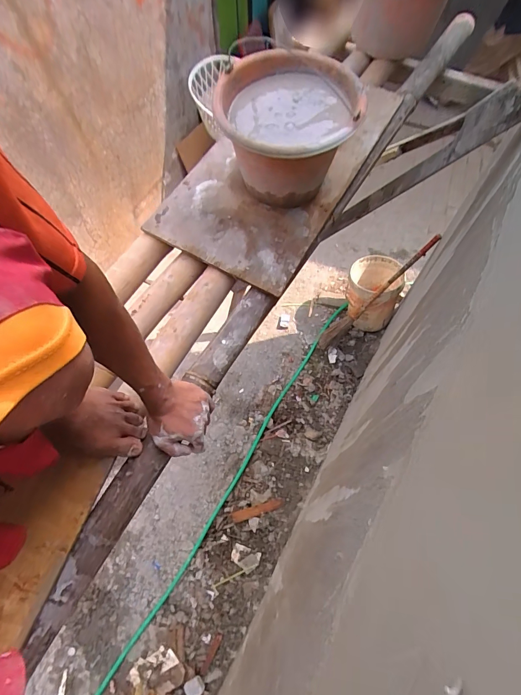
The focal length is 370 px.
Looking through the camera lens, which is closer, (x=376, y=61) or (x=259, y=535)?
(x=376, y=61)

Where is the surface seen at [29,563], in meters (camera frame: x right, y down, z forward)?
(-0.304, 0.284, 0.493)

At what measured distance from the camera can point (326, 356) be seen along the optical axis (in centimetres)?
233.3

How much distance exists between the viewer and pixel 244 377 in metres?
2.279

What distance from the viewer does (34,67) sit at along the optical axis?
1.500m

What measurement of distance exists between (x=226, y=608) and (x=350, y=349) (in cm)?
157.4

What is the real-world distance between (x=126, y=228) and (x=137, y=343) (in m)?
2.233

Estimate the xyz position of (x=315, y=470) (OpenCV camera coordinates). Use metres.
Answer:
(0.298, 0.664, 2.031)

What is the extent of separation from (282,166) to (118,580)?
6.560 feet

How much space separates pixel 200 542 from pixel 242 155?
72.17 inches

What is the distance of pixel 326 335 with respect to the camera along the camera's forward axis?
7.704 feet

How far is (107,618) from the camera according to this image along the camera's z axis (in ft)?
5.698

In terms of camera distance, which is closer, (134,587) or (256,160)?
(256,160)

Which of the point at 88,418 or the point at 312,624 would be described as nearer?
the point at 88,418

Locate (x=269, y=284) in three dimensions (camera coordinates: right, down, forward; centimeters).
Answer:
(1.5, -11.1, 66.2)

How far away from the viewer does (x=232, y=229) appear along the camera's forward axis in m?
0.718

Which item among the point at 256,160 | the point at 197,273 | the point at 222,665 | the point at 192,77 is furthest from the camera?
the point at 192,77

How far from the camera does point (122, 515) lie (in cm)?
54.0

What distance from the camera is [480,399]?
54.8 cm

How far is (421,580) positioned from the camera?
0.535m

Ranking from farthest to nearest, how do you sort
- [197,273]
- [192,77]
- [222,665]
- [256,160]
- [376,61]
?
[192,77] → [222,665] → [376,61] → [197,273] → [256,160]

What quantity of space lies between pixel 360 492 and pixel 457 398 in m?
0.332

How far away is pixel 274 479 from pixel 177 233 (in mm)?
1652
